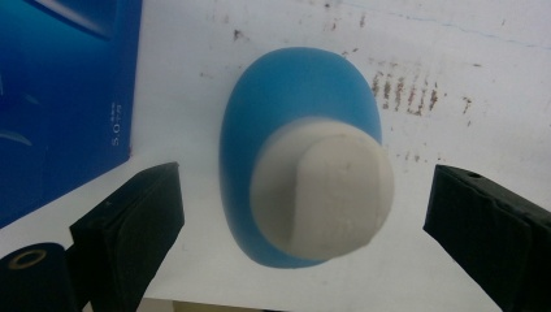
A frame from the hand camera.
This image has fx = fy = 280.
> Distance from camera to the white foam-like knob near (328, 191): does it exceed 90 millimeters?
no
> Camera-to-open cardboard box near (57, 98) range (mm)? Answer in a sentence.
The camera is 139 millimeters from the open cardboard box near (57, 98).
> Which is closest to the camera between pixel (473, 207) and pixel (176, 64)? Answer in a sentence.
It's pixel (473, 207).
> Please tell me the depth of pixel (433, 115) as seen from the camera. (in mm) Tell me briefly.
Close to 257 millimeters.
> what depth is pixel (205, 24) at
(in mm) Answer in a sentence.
It's about 222 millimeters away.
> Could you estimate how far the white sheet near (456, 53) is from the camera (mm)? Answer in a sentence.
It's about 245 millimeters away.
